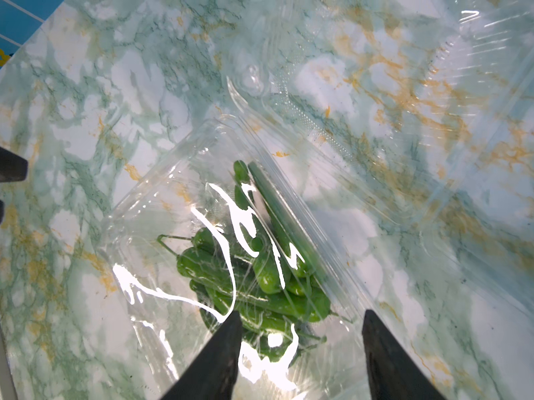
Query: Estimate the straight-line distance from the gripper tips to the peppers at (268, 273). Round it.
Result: 5 centimetres
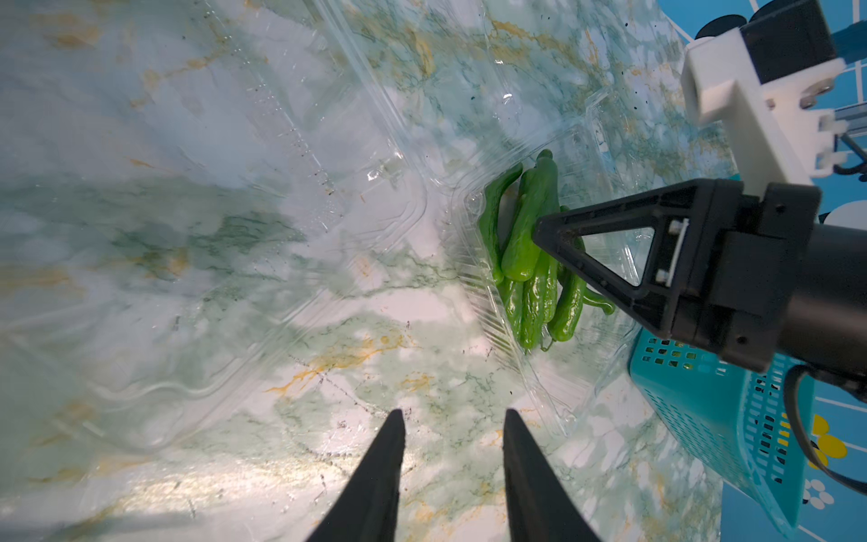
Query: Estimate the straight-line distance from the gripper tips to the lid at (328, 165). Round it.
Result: 14 centimetres
